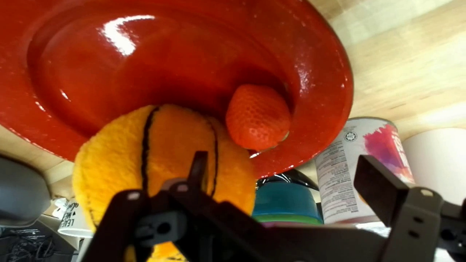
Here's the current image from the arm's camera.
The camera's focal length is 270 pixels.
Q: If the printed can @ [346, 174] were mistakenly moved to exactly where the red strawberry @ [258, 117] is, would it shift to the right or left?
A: left
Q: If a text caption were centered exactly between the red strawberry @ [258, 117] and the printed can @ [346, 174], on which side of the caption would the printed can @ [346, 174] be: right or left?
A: right
